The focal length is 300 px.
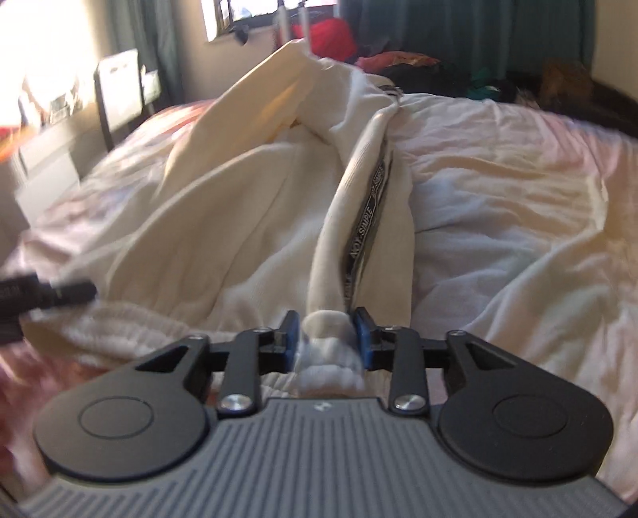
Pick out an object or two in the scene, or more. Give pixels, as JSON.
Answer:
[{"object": "dark zipper tape", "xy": [367, 227]}, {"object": "ribbed hem", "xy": [328, 346]}, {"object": "sweatshirt", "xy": [223, 207]}]

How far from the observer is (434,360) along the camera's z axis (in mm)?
86

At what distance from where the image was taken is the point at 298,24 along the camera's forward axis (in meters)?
0.97

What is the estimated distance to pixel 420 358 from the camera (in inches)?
3.01

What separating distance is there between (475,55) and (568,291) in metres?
1.50

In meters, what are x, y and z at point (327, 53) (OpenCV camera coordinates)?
(0.009, -0.864, 1.064)

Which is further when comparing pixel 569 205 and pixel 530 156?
pixel 530 156

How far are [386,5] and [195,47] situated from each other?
1.19 m

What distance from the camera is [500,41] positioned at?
3.335 feet

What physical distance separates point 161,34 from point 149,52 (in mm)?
143

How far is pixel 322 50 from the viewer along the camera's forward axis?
105.6cm

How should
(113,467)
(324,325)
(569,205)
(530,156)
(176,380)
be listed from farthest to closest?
(530,156)
(569,205)
(324,325)
(176,380)
(113,467)

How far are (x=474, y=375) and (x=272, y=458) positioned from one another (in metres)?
0.05

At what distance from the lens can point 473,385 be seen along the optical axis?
0.198 ft

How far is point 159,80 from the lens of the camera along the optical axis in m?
1.46

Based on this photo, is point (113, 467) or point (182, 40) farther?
point (182, 40)

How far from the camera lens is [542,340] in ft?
0.58

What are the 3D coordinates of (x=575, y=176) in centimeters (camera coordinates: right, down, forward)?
(41.9, -13.2, 35.5)
